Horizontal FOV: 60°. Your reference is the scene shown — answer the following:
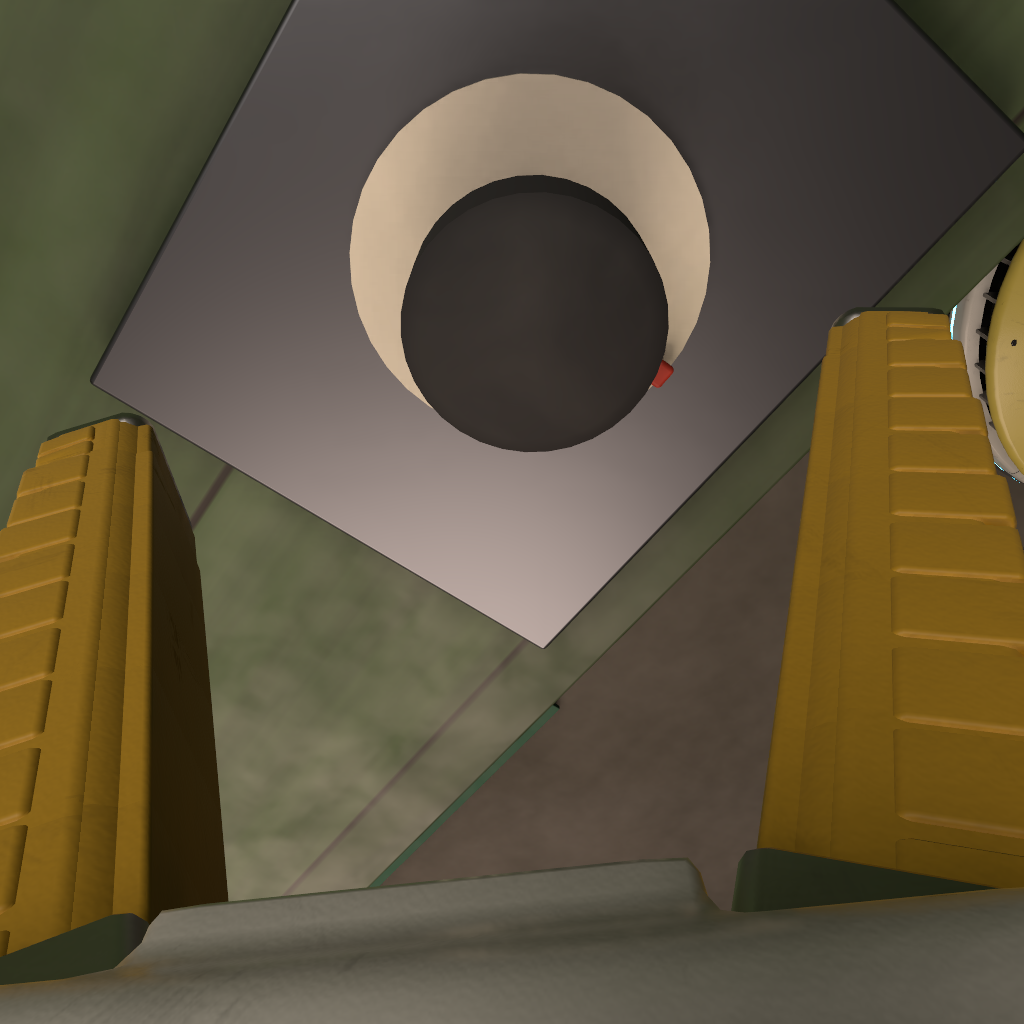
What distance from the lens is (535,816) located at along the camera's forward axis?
1471mm

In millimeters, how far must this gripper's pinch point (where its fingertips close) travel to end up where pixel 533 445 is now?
57

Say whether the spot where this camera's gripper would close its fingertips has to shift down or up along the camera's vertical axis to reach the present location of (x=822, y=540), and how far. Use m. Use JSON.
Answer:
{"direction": "down", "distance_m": 0.019}

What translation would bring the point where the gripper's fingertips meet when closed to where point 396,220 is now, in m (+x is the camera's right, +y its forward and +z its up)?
(-0.029, 0.081, 0.066)

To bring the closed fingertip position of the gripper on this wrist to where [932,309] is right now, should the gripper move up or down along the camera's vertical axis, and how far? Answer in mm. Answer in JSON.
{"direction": "up", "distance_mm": 18}

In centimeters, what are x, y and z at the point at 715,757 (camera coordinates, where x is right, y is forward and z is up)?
(32.3, 140.4, -38.9)

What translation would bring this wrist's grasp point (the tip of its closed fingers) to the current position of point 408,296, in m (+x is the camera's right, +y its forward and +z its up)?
(-0.020, 0.039, 0.035)

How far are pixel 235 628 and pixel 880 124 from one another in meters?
0.277

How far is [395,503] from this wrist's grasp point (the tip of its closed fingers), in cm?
13.5

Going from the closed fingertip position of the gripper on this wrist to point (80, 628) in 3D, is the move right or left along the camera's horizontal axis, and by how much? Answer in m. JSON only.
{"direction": "left", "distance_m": 0.046}

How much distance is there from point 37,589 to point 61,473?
37mm

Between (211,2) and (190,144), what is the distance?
0.124ft

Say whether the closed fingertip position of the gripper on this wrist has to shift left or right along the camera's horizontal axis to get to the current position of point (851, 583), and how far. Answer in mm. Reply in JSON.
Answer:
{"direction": "right", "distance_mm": 37}

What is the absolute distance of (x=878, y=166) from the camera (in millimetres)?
244

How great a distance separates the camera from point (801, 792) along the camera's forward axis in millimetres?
69

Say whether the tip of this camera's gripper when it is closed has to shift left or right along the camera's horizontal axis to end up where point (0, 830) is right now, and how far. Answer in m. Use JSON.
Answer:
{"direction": "left", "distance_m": 0.040}

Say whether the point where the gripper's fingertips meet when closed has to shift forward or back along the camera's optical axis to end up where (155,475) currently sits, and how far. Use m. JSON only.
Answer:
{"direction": "back", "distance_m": 0.023}

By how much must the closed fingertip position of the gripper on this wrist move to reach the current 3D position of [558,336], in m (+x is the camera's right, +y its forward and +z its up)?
(0.015, 0.040, 0.026)

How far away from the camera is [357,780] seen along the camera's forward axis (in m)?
0.388

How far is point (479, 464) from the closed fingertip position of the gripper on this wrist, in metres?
0.123
